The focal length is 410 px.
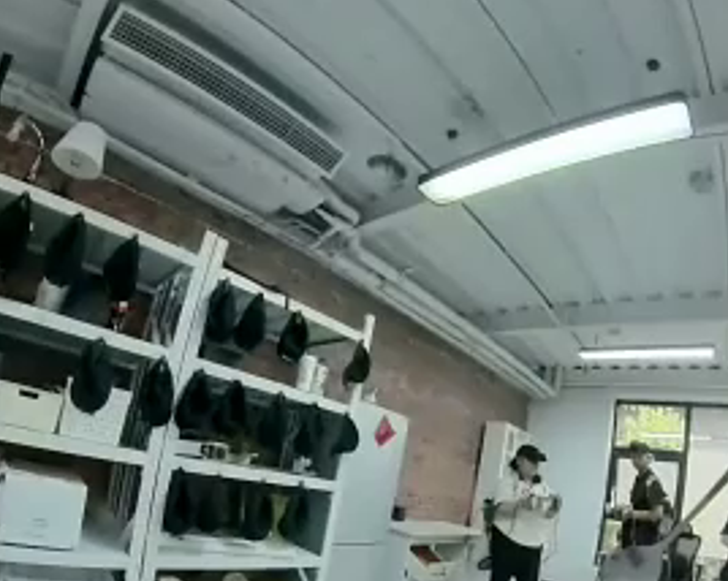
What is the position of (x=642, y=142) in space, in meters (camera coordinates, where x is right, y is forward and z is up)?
(1.133, 1.565, 0.680)

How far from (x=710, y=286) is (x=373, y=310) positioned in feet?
9.565

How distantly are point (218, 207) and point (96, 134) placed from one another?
1.088 metres

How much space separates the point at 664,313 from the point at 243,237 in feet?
11.513

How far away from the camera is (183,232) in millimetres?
2611

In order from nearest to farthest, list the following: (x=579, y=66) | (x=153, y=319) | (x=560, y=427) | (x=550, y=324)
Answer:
1. (x=579, y=66)
2. (x=153, y=319)
3. (x=550, y=324)
4. (x=560, y=427)

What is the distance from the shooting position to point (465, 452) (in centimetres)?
444.3

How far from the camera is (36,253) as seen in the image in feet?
5.770

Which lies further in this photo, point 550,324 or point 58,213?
point 550,324

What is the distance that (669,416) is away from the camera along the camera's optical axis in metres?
4.333

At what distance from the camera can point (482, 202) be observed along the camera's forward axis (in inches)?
113.96

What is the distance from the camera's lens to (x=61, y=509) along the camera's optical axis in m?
1.203

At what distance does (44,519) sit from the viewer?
1148 mm

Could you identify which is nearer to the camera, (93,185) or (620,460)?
(93,185)

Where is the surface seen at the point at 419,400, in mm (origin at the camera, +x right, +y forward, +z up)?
(560, 3968, -1083)

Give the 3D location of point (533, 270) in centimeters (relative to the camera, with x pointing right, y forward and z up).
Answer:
(146.6, 350.2, 22.2)

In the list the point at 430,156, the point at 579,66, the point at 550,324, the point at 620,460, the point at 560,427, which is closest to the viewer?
the point at 579,66

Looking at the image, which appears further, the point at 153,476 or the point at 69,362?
the point at 69,362

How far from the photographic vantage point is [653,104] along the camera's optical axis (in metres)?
1.419

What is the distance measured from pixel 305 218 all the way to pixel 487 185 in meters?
1.332

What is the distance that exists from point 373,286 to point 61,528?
2692mm

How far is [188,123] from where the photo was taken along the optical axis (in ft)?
7.101

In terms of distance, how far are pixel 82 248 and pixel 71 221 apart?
0.128 m
